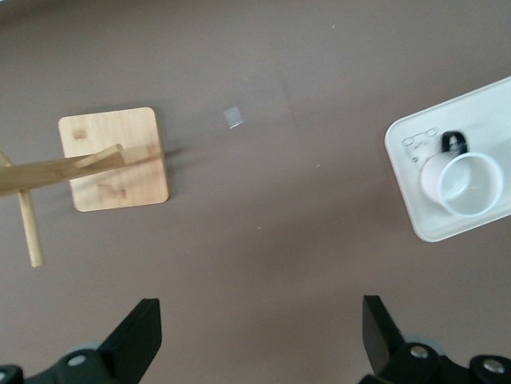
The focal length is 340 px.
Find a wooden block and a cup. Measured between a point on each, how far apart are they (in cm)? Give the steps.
Wooden block: pixel (135, 184), depth ≈ 57.3 cm
Cup: pixel (462, 180), depth ≈ 57.7 cm
Difference in the image plane ≈ 55.0 cm
Depth difference = 57.7 − 57.3 = 0.4 cm
Total distance = √(difference in the image plane² + depth difference²) = √(55.0² + 0.4²) = 55.0 cm
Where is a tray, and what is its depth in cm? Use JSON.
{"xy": [496, 113], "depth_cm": 56.0}
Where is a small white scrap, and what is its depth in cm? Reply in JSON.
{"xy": [232, 113], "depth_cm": 56.5}
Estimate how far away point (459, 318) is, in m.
0.608
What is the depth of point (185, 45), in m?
0.551
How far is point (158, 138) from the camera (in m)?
0.562
